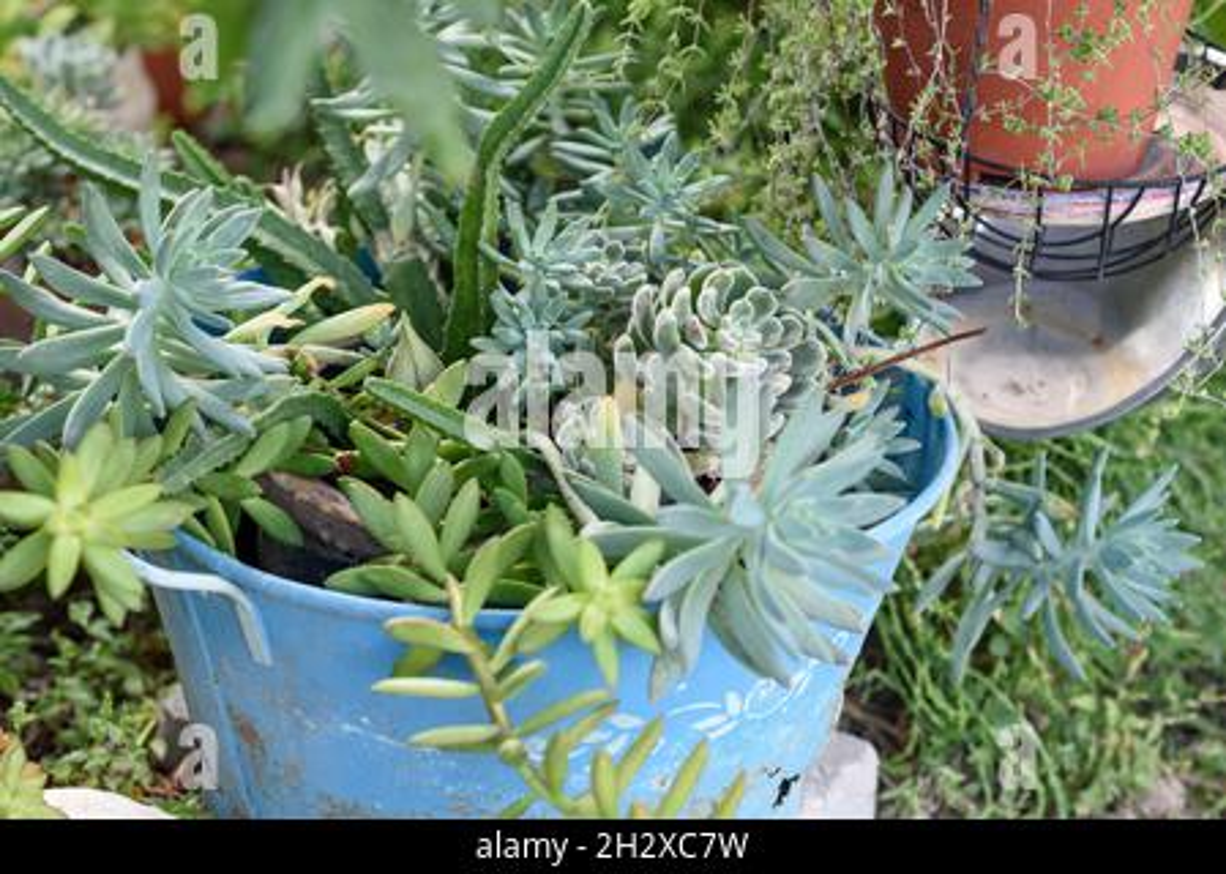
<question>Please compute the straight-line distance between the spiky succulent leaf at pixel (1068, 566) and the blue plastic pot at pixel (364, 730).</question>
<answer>33.4 centimetres</answer>
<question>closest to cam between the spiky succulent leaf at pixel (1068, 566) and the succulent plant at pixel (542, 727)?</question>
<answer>The succulent plant</answer>
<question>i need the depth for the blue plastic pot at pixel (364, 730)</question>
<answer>109.2 centimetres</answer>
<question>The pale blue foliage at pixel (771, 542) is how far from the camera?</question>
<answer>98.8 centimetres</answer>
